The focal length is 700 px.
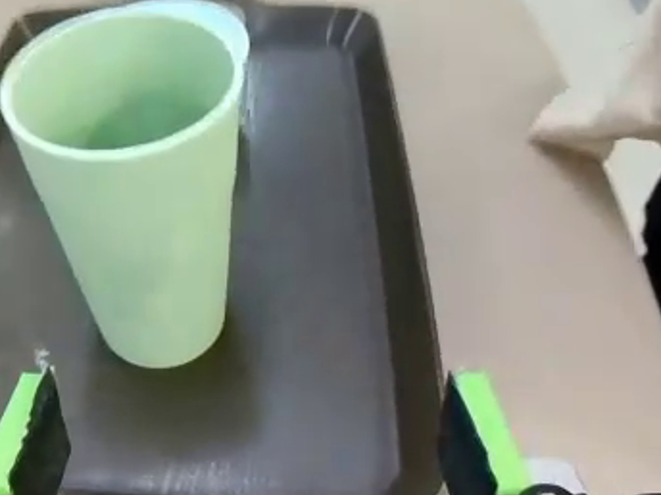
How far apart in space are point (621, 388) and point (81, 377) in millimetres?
283

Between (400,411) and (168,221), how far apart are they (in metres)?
0.155

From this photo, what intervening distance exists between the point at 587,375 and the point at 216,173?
0.233 m

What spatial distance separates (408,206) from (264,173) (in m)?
0.096

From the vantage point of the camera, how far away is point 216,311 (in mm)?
329

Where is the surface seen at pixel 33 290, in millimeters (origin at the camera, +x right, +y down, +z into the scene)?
(-162, 26, 359)

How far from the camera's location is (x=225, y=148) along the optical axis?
0.242 metres

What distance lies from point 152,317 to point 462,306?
17.3cm

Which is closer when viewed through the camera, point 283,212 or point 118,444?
point 118,444

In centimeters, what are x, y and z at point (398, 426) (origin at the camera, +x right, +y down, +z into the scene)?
(3.4, 8.6, 32.7)

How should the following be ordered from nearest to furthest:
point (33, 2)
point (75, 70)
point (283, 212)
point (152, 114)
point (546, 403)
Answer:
point (75, 70)
point (152, 114)
point (546, 403)
point (283, 212)
point (33, 2)

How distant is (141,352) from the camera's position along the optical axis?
1.053ft

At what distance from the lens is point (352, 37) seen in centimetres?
51.9

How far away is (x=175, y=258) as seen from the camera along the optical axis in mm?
263

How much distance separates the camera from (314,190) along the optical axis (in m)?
0.422

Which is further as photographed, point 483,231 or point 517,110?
point 517,110

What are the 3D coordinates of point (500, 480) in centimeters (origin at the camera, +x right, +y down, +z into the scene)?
(2.7, 3.7, 10.4)

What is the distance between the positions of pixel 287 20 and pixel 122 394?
32.2 cm

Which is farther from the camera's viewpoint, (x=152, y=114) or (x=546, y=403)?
(x=546, y=403)

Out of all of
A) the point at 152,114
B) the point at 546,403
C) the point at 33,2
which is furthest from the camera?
the point at 33,2

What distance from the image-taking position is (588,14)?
2.221m

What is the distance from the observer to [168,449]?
1.017ft

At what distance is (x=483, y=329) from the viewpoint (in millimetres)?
373
